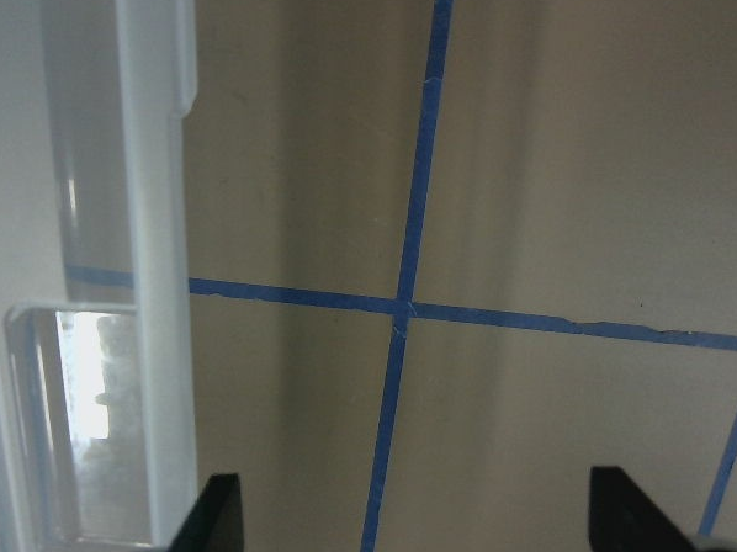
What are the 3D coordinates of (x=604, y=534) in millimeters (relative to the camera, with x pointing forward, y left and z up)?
(136, -56, -61)

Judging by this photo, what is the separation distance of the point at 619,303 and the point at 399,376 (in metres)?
0.142

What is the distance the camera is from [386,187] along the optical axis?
328 millimetres

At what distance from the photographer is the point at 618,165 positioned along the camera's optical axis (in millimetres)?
325

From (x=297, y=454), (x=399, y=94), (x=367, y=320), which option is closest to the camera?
(x=399, y=94)

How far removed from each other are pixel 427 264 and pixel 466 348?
6.0cm

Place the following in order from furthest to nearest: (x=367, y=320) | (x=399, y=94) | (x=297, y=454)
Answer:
1. (x=297, y=454)
2. (x=367, y=320)
3. (x=399, y=94)

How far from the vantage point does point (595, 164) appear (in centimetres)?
32.5

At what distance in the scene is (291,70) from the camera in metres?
0.310

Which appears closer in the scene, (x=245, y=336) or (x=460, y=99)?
(x=460, y=99)

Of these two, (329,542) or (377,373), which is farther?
(329,542)

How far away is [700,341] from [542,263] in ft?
0.380

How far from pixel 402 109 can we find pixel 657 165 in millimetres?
149

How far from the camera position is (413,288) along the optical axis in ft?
1.134

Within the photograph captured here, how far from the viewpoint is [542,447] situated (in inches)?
14.88

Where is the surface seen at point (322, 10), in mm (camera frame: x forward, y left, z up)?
(302, 24, 140)

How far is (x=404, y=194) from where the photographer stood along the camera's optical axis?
329 mm

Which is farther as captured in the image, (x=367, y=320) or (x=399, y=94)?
(x=367, y=320)

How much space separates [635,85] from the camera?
31.3 cm

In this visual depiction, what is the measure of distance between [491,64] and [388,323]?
0.521 ft

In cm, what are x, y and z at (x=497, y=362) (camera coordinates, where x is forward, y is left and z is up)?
(36.0, -8.1, -5.5)

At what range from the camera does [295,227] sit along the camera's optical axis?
13.15 inches

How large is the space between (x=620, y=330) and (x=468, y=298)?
97mm
